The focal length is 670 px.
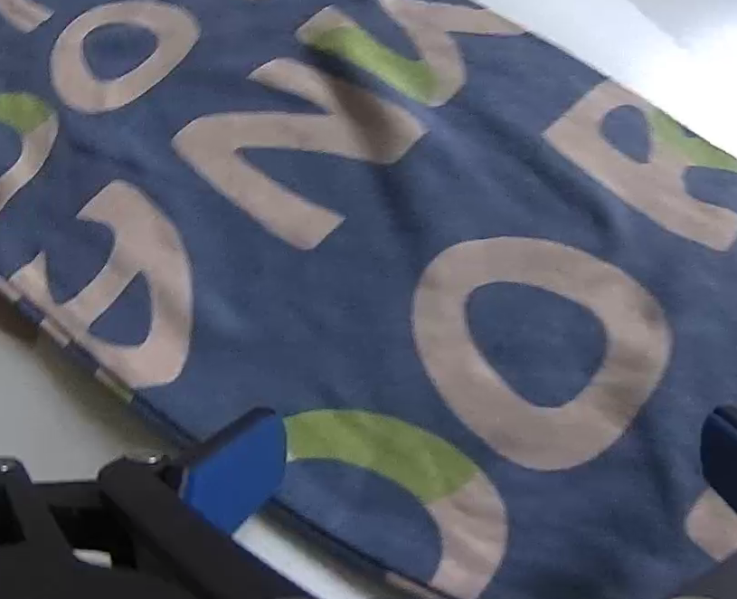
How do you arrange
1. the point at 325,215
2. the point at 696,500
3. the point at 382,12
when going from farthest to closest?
the point at 382,12
the point at 325,215
the point at 696,500

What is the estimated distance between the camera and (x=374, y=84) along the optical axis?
222 millimetres

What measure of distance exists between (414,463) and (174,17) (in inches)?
8.03

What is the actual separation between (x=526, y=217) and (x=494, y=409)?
2.34 inches

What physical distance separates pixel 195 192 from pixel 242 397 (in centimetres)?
7.2

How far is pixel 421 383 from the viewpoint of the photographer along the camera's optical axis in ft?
0.572

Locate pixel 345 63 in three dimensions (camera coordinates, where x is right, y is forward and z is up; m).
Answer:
(-0.010, 0.229, 0.083)

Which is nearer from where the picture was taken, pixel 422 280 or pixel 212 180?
pixel 422 280

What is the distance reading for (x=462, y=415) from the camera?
16.9cm

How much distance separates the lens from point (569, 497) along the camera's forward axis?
157 millimetres

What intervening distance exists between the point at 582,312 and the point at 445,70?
0.101m

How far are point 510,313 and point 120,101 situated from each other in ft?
0.540

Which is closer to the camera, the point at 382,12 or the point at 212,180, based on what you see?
the point at 212,180

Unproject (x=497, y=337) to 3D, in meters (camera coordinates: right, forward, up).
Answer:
(0.034, 0.177, -0.010)

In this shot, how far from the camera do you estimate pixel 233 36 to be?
24.5 centimetres

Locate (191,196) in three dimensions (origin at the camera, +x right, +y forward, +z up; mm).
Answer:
(-58, 211, 32)

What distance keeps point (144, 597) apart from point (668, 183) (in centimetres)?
18.8

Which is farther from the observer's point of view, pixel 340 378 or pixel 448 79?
pixel 448 79

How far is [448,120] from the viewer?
21.2 centimetres

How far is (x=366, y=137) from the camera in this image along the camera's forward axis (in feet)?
0.698

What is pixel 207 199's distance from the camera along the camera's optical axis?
210 mm

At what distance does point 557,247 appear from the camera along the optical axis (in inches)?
7.34

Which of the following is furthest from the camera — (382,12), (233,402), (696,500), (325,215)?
(382,12)
